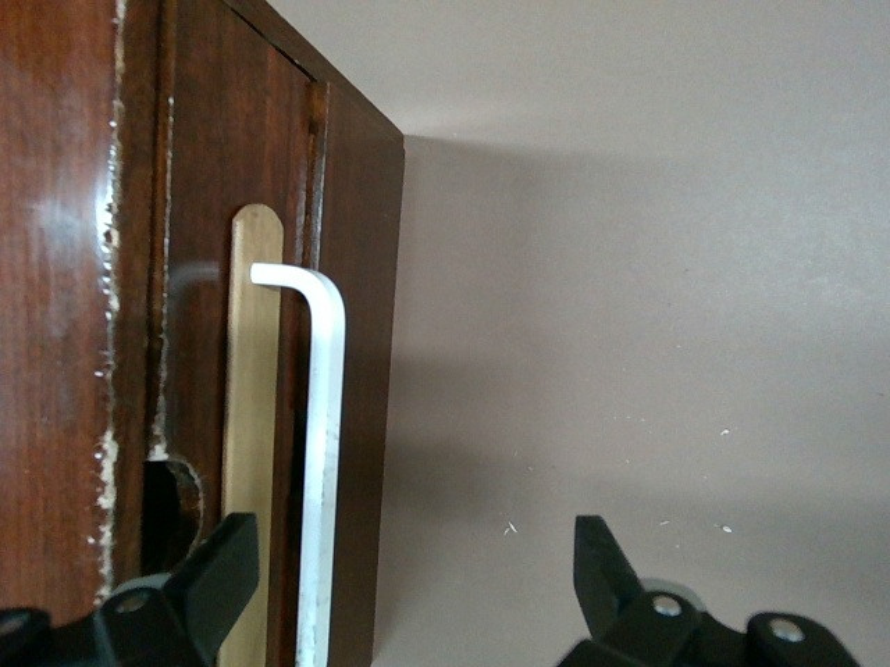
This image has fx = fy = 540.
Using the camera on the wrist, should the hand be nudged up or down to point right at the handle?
Up

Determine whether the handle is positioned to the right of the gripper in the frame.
Nope

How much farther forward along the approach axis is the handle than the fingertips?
2.4 cm

